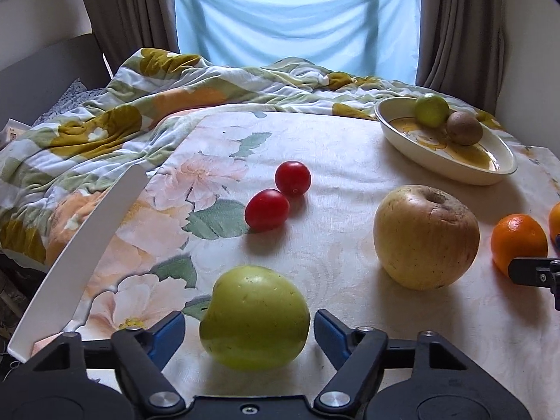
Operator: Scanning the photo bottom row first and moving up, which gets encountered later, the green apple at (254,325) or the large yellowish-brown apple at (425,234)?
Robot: the large yellowish-brown apple
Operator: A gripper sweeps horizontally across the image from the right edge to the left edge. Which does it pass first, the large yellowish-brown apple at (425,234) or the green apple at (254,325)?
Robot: the large yellowish-brown apple
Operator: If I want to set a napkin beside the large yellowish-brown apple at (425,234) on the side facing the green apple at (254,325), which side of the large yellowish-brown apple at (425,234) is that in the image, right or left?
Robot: left
